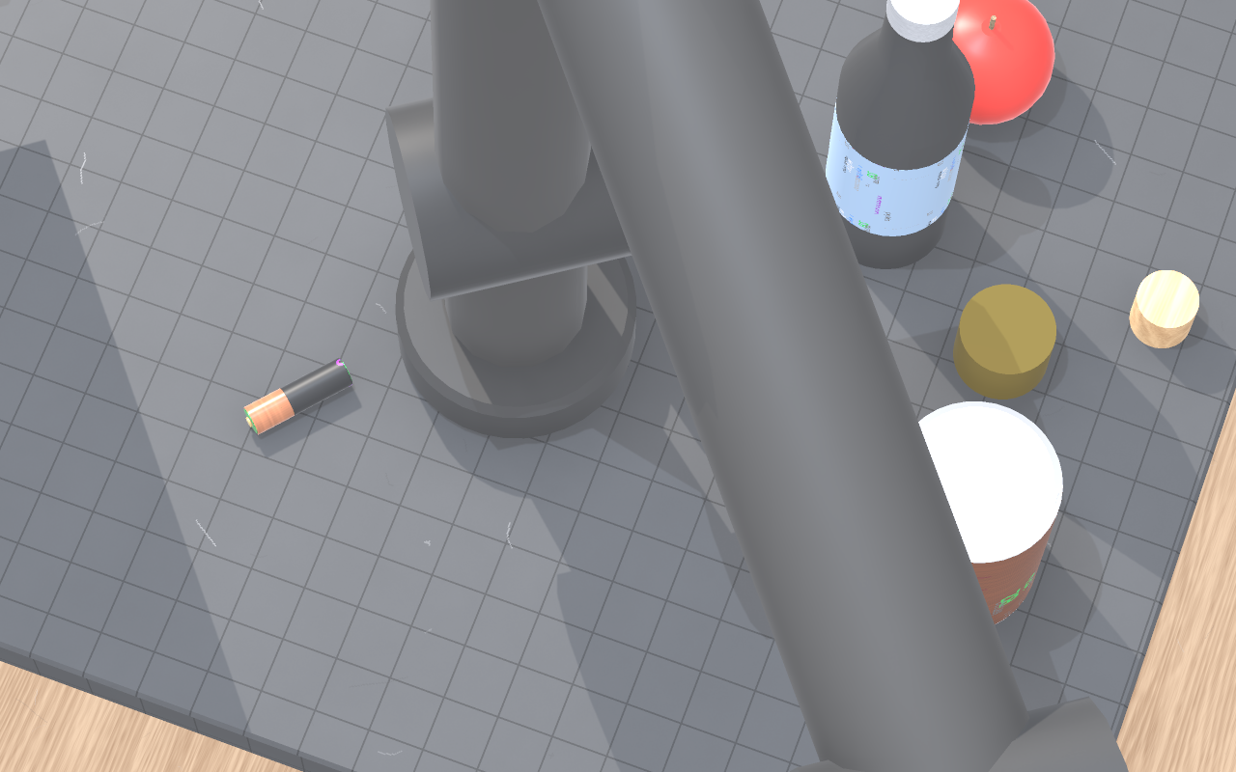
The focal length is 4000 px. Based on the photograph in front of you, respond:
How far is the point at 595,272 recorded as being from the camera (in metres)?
1.841

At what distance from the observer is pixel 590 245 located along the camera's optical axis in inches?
66.44

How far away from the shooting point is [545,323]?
1783 mm

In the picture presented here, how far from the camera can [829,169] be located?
6.010ft

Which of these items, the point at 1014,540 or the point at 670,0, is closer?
the point at 670,0

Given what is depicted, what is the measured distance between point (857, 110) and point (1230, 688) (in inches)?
32.97

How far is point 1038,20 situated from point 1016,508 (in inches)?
10.61

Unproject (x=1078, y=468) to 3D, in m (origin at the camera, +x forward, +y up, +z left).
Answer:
(1.847, -0.038, -0.212)

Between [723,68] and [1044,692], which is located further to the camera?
[1044,692]

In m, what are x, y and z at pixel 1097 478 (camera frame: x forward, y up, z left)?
(1.846, -0.043, -0.221)

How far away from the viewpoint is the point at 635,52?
1.200m

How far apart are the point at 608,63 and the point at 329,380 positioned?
2.164ft

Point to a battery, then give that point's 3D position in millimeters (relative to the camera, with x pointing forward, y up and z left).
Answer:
(297,396), at (1840, -5, 147)

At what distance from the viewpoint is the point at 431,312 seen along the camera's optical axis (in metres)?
1.833

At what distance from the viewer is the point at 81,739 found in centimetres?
245.8

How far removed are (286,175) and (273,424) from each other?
12.9cm

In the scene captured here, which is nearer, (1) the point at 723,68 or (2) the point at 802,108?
(1) the point at 723,68

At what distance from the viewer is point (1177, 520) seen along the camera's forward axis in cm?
183.9
